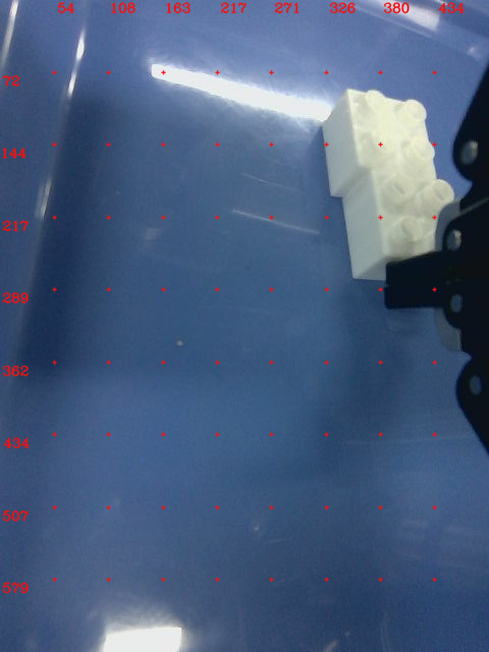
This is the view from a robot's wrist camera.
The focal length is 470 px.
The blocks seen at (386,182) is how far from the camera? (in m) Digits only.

0.154

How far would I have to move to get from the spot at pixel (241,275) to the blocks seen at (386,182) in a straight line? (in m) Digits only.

0.056

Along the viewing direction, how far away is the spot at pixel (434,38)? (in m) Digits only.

0.224

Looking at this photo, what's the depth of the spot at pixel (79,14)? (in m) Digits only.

0.159

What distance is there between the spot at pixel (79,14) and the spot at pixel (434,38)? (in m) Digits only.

0.163

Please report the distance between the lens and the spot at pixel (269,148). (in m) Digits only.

0.170

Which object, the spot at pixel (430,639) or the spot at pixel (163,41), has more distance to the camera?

spot at pixel (163,41)

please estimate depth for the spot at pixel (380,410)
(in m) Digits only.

0.153

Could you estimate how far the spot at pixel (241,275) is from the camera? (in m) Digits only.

0.151

